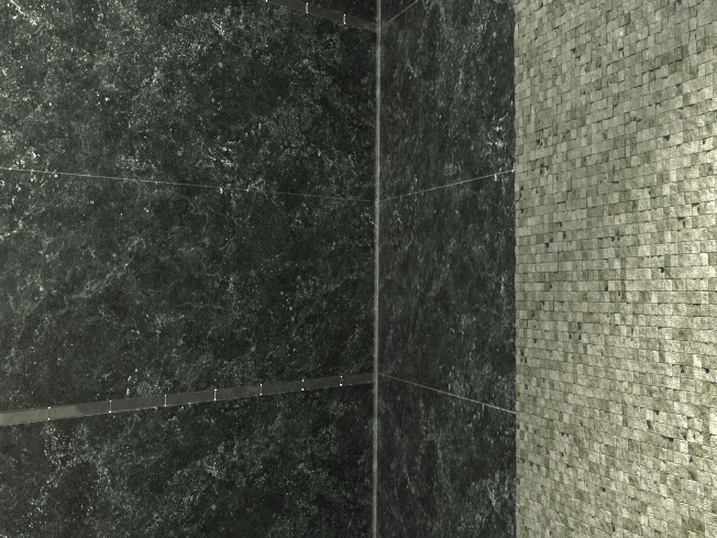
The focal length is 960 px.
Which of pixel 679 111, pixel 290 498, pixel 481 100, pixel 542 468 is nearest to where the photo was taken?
pixel 679 111

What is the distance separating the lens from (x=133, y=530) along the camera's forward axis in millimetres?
2579

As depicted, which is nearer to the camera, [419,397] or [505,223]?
[505,223]

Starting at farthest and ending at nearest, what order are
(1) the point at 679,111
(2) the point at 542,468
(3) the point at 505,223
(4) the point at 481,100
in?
(4) the point at 481,100, (3) the point at 505,223, (2) the point at 542,468, (1) the point at 679,111

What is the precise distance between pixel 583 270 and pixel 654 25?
50 cm

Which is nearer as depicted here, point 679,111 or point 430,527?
point 679,111

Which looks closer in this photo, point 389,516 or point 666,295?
point 666,295

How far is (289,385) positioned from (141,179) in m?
0.74

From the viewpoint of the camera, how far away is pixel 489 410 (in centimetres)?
228

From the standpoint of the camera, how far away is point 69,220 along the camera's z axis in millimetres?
2465

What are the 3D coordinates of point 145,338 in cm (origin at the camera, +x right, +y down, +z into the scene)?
(-53, 17, 260)

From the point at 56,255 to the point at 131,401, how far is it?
408 mm

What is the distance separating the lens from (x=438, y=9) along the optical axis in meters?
2.64

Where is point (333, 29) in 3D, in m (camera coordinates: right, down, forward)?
(-0.07, -0.74, 3.02)

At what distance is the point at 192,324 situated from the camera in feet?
8.83

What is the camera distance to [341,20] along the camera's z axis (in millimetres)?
3041

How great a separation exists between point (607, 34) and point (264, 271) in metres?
1.38

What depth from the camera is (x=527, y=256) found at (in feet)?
6.83

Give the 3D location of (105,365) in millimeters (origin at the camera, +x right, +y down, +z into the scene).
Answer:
(-603, 234, 2525)

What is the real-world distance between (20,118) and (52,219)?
24 centimetres

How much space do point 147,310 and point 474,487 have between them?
0.94 metres

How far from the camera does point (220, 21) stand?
2745mm

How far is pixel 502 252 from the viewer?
2219 mm
